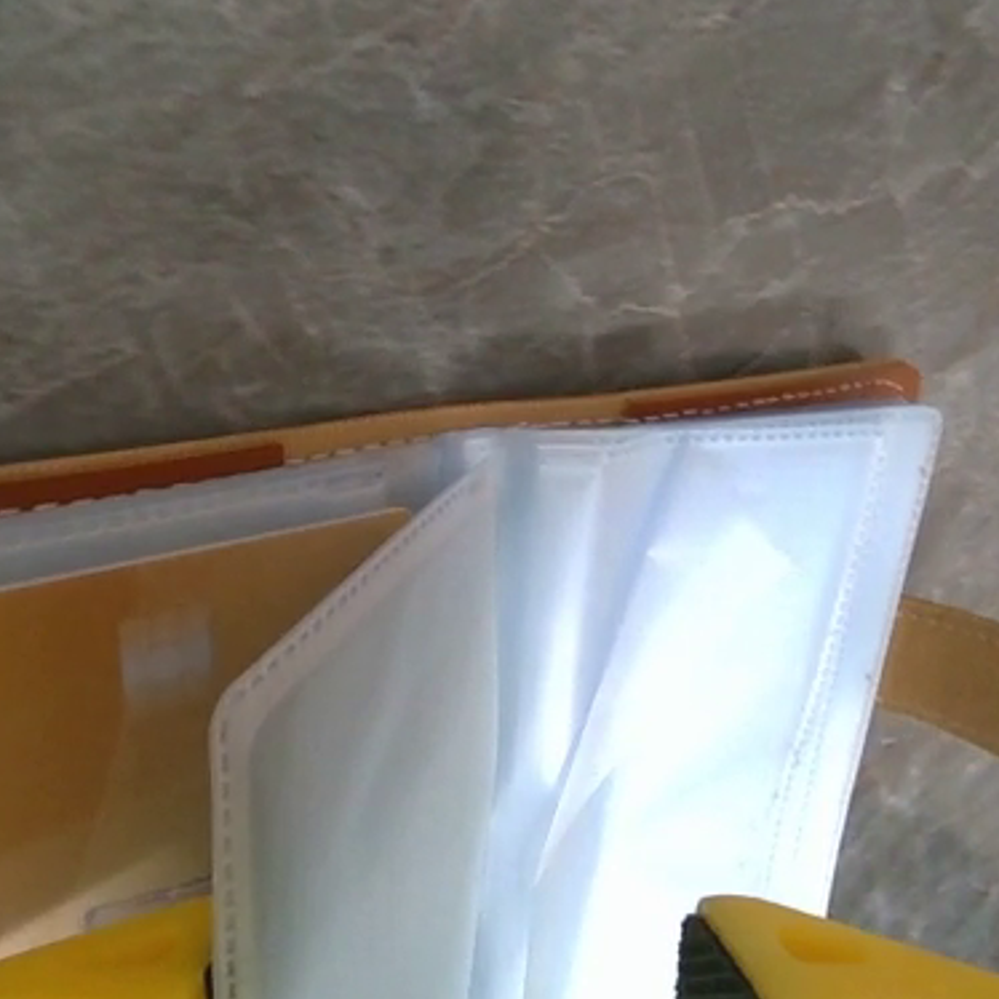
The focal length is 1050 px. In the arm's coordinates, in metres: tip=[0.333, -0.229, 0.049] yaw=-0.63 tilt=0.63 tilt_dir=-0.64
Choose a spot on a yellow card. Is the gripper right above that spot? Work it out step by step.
Yellow card: pixel (22, 738)
Where the gripper would land: (410, 872)
Error right in the image ~ -0.029 m
Error up in the image ~ 0.019 m
Image right, in the arm's axes = (cos(yaw), sin(yaw)) = (cos(-0.63), sin(-0.63)) = (0.808, -0.589)
Image up, in the arm's axes = (-sin(yaw), cos(yaw)) = (0.589, 0.808)
Move = error right * image right + error up * image up = -0.029 * (0.808, -0.589) + 0.019 * (0.589, 0.808) = (-0.012, 0.032) m
Goal = tip + move = (0.333, -0.229) + (-0.012, 0.032) = (0.321, -0.197) m
Distance to move = sqrt((-0.012)**2 + 0.032**2) = 0.034 m
Lined up (within 0.02 m)? 0.034 >= 0.02, so no
